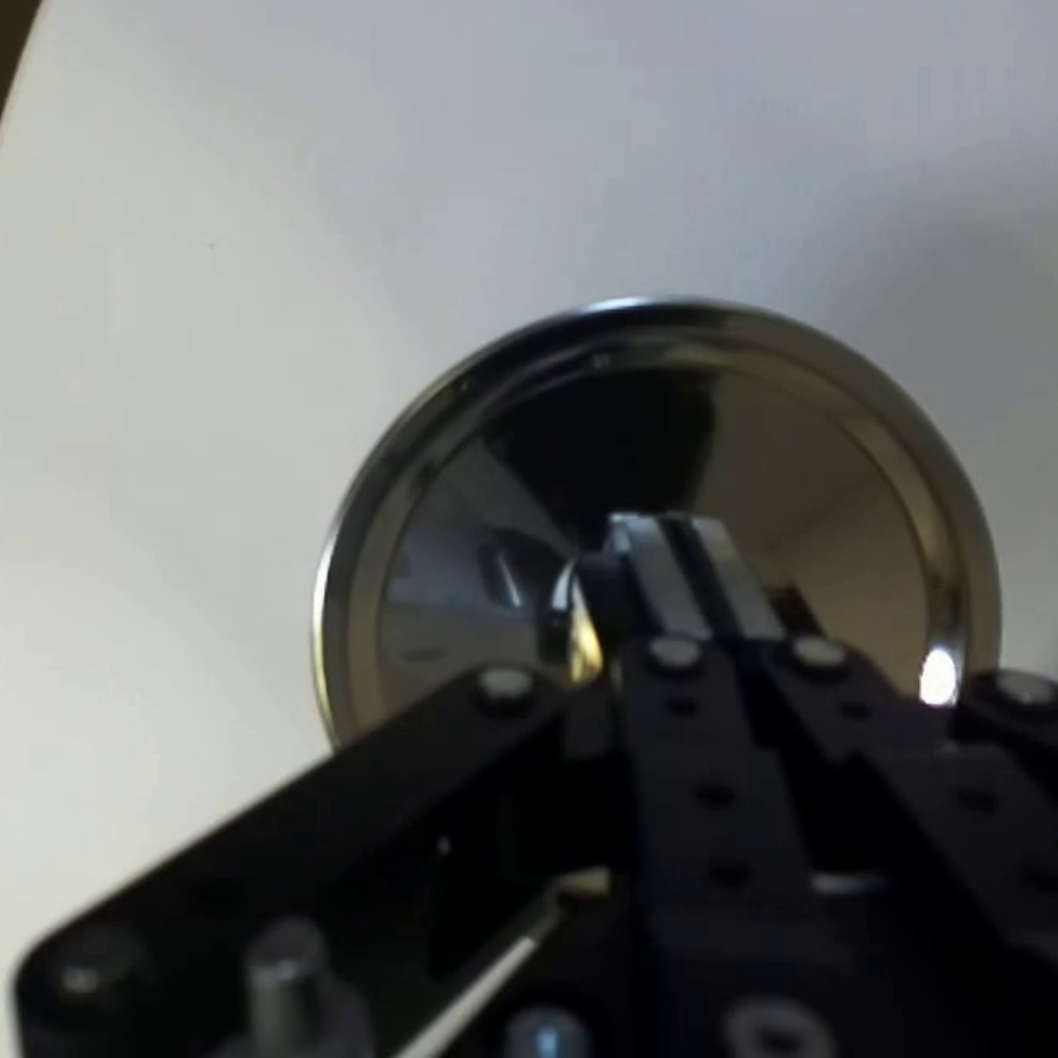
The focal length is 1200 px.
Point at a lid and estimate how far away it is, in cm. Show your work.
Pixel: (654, 403)
Endpoints: (333, 531), (971, 489)
Apparent size = √((971 − 333)² + (531 − 489)²) = 639 px
Actual size ≈ 9.9 cm
Distance = focal length × actual size ÷ apparent size = 1200 × 9.9 ÷ 639 = 18.6 cm
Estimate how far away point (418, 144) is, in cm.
25.9
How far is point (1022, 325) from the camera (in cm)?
24.0
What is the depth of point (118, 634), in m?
0.28
